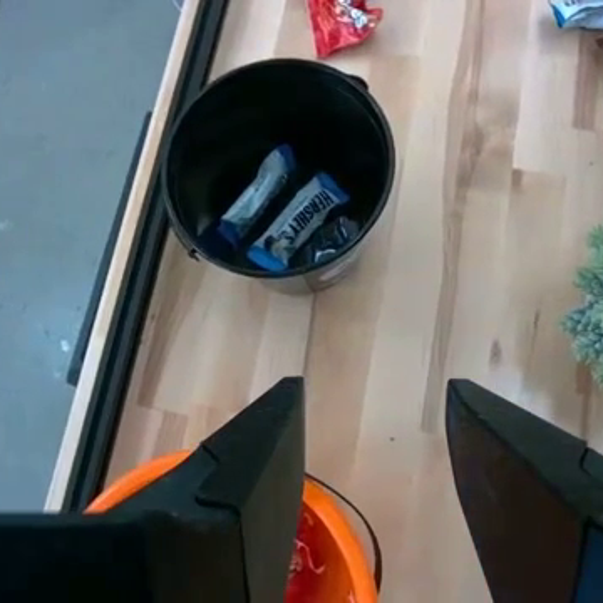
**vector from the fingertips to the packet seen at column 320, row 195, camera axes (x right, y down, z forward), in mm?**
(-16, -106, 315)

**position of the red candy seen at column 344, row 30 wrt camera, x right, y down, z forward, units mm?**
(14, -241, 471)

